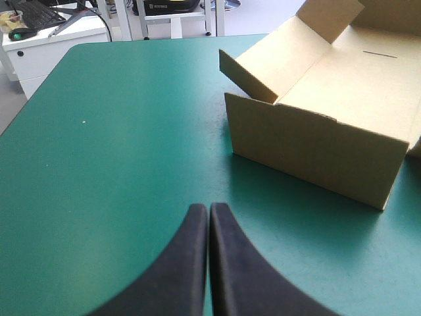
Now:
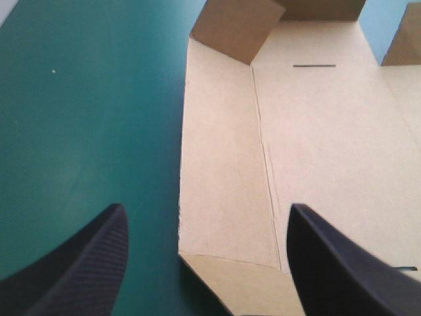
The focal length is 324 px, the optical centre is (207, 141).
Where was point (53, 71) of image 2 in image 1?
[83, 122]
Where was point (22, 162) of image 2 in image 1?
[49, 199]
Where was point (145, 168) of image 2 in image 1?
[166, 202]
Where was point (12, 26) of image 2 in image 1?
[49, 88]
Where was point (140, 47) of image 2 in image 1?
[162, 100]
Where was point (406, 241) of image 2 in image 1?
out of view
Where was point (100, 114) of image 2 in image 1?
[124, 155]
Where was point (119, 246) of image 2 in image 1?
on the gripper
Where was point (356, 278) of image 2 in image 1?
on the gripper
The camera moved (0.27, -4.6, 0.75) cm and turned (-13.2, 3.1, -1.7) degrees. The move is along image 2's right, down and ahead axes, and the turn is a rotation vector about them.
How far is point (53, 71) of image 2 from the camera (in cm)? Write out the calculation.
Match in image 1: (83, 122)
Lens distortion: small
Without the rotation = (83, 122) rotated by (13.2, -3.1, 1.7) degrees = (58, 39)
Shift in y = 39 - 71 = -32 px
Pixels from centre = 39 - 141 = -102 px
Depth = (focal length · move down - pixels from centre · move ahead) / shift = (324 · (-4.6) - (-102) · 0.75) / (-32) = (-1490.4 - (-76.5)) / (-32) = -1413.9 / (-32) = 44.2 cm
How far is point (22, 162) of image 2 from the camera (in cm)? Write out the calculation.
Match in image 1: (49, 199)
Lens distortion: small
Without the rotation = (49, 199) rotated by (13.2, -3.1, 1.7) degrees = (28, 119)
Shift in y = 119 - 162 = -43 px
Pixels from centre = 119 - 141 = -22 px
Depth = (focal length · move down - pixels from centre · move ahead) / shift = (324 · (-4.6) - (-22) · 0.75) / (-43) = (-1490.4 - (-16.5)) / (-43) = -1473.9 / (-43) = 34.3 cm
